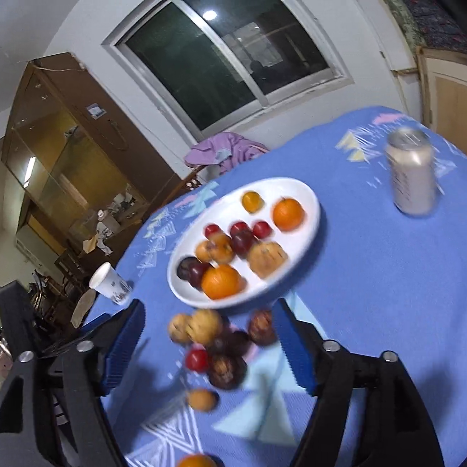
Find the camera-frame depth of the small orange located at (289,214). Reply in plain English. The distance between the lens and the small orange located at (289,214) is 28.1 cm.
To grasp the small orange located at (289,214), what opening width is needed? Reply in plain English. To grasp the small orange located at (289,214), the gripper must open about 4.3 cm.
